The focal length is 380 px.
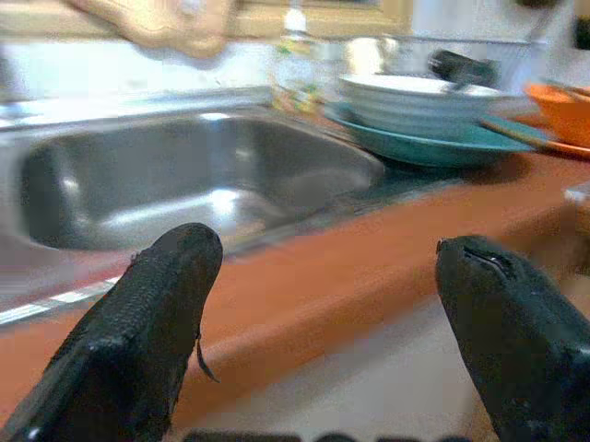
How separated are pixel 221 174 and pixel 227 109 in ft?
0.38

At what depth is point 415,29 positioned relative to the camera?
88.4 cm

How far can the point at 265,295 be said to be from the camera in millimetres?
195

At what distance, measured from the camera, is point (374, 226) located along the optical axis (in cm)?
26.7

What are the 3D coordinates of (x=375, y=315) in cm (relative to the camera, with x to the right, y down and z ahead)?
(4.4, 5.2, 21.2)

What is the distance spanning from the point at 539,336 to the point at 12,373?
0.18m

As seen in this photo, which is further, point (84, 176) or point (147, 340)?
point (84, 176)

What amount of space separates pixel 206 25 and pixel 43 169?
1.137ft

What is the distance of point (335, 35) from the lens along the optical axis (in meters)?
0.77

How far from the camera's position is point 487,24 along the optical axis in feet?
2.89

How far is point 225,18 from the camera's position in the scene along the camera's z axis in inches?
24.58

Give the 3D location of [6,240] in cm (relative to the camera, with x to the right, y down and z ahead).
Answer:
(-18.3, 0.9, 23.3)

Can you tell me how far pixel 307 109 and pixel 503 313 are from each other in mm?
611

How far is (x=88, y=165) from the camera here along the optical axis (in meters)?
0.51

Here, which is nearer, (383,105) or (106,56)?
(383,105)

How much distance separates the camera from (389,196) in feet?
1.00

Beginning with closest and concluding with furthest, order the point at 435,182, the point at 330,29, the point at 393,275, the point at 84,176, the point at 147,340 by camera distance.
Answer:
1. the point at 147,340
2. the point at 393,275
3. the point at 435,182
4. the point at 84,176
5. the point at 330,29

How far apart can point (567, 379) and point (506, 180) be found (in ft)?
1.14

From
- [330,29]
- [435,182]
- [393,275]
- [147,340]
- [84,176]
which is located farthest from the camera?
[330,29]

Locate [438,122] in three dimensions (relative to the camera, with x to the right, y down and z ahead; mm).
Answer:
(132, -96, 346)

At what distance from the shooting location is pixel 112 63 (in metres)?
0.57

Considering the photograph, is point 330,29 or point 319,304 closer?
point 319,304

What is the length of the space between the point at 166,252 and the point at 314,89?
0.61 metres
